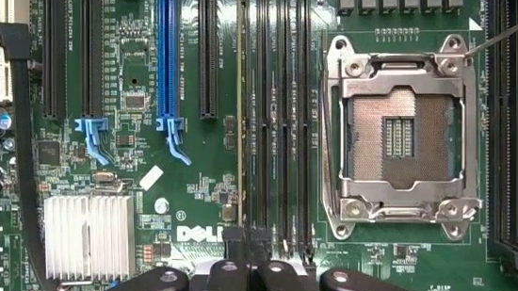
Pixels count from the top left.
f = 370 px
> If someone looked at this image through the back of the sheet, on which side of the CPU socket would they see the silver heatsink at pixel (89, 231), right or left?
right
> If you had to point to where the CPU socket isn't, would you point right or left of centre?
left
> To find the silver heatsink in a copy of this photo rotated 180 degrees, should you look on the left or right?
right
